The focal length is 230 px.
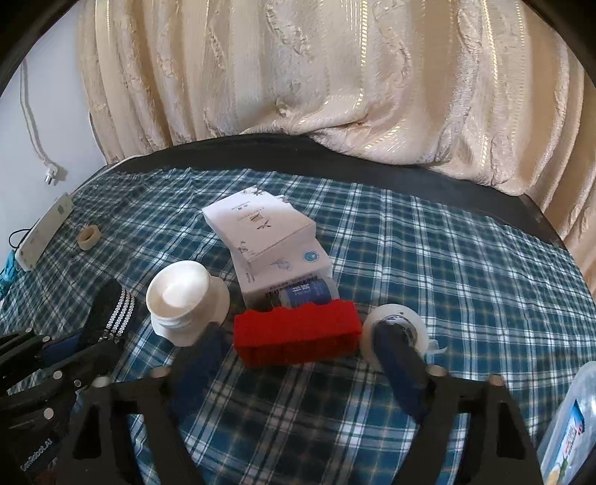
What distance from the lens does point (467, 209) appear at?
221 mm

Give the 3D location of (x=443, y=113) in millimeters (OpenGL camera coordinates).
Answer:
(197, 202, -220)

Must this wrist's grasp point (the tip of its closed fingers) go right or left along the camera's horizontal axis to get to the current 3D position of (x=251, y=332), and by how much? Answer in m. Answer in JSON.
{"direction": "left", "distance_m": 0.023}

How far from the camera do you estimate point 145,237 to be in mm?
200

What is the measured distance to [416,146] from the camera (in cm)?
28.8

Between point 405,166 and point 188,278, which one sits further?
point 405,166

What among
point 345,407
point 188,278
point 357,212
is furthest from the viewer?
point 357,212

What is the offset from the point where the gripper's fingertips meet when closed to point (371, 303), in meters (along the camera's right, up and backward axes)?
(0.047, 0.009, -0.017)

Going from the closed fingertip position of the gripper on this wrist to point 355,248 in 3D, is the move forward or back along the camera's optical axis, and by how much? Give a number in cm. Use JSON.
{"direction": "forward", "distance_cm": 5.0}

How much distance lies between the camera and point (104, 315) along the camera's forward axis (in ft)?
0.353

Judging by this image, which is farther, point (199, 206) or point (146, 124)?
point (146, 124)

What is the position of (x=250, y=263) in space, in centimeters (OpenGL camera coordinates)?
(-2.9, -0.1, -13.5)

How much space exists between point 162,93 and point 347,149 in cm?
39.7

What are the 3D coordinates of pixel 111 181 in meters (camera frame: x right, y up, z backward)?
(-0.376, 0.161, -0.325)

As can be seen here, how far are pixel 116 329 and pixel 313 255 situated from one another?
5.66 inches

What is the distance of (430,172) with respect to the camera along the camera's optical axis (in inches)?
11.13

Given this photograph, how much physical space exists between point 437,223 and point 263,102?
32.4cm

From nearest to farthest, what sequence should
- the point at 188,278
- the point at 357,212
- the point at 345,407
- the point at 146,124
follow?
the point at 345,407
the point at 188,278
the point at 357,212
the point at 146,124

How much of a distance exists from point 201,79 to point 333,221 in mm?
377

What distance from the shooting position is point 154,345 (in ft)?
0.413

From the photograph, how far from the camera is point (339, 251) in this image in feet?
0.584

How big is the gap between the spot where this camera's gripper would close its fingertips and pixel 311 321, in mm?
25

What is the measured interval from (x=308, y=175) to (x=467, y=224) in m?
0.194

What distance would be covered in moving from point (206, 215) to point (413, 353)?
0.530ft

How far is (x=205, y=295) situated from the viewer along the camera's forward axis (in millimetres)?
130

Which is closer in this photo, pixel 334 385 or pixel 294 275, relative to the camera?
pixel 334 385

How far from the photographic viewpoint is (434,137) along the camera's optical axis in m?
0.279
